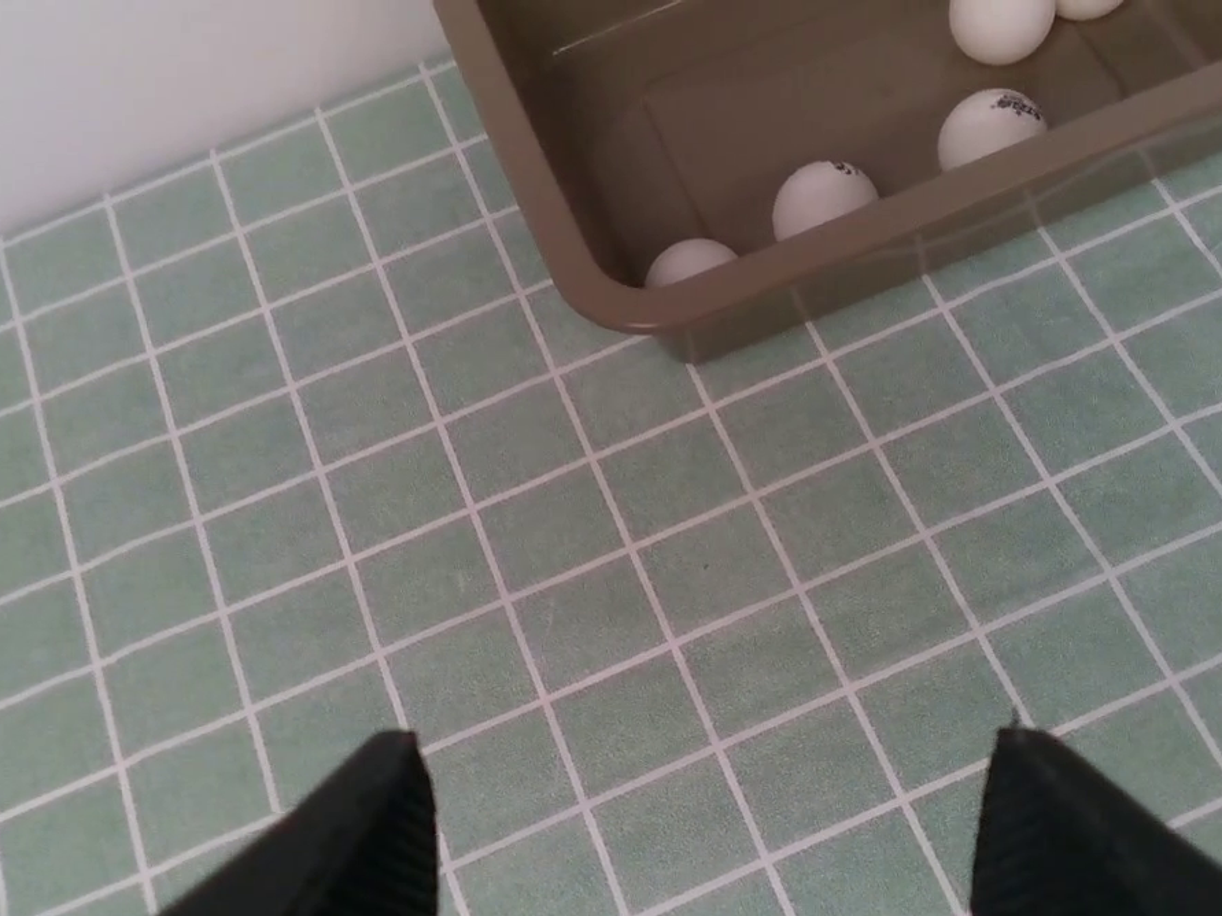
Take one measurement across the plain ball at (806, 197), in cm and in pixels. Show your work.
Real size ≈ 3.6 cm
Edges: (772, 211), (865, 174)
Size in the image = √((865 − 772)² + (211 − 174)²) = 100 px
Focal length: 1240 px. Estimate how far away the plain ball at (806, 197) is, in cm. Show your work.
Distance = focal length × real size ÷ size in the image = 1240 × 3.6 ÷ 100 = 44.6 cm
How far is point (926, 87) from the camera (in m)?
0.499
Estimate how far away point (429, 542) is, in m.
0.450
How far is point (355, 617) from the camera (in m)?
0.441
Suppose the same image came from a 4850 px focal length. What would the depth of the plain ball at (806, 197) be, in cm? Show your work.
Distance = focal length × real size ÷ size in the image = 4850 × 3.6 ÷ 100 = 174.6 cm
